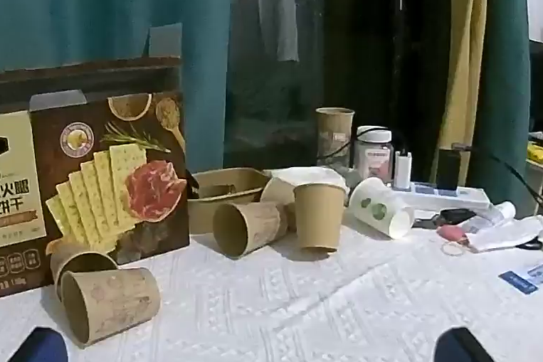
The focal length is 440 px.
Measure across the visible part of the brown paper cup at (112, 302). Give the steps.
Real size ~ 6.2 cm
Edges: (100, 270), (123, 330)
Apparent size = sqrt((123 - 100)**2 + (330 - 270)**2) = 64 px
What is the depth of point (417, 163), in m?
1.214
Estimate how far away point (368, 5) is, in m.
1.236
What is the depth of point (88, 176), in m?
0.495
